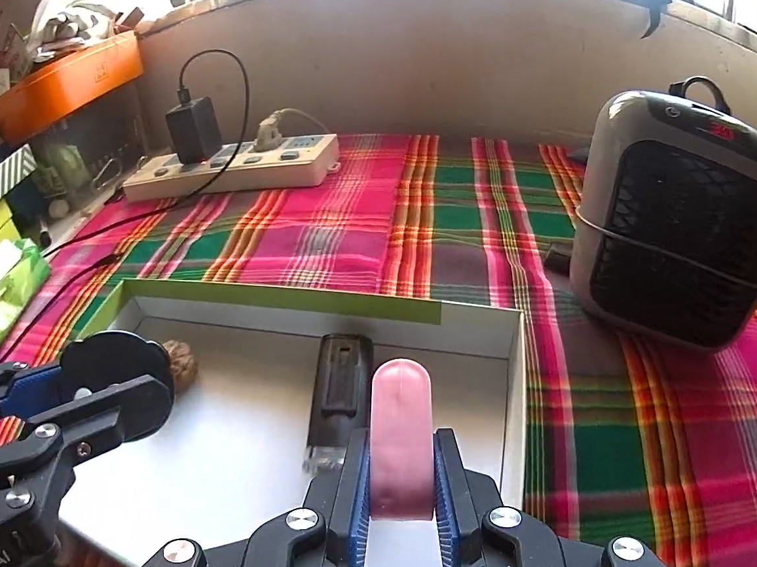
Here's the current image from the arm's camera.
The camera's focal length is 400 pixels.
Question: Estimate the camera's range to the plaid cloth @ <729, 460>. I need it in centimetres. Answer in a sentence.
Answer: Relative to the camera, the plaid cloth @ <729, 460> sits at a depth of 14.8 centimetres.

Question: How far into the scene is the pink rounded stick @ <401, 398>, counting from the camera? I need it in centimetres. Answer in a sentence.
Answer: Measured from the camera, the pink rounded stick @ <401, 398> is 11.4 centimetres away.

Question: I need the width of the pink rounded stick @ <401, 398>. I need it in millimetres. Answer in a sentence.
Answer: For the pink rounded stick @ <401, 398>, the width is 17 millimetres.

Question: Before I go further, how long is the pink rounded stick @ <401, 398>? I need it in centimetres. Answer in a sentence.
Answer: The longest side of the pink rounded stick @ <401, 398> is approximately 4.7 centimetres.

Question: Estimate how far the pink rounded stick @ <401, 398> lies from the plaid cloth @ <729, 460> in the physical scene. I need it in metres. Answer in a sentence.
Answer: The straight-line distance between the plaid cloth @ <729, 460> and the pink rounded stick @ <401, 398> is 0.179 metres.

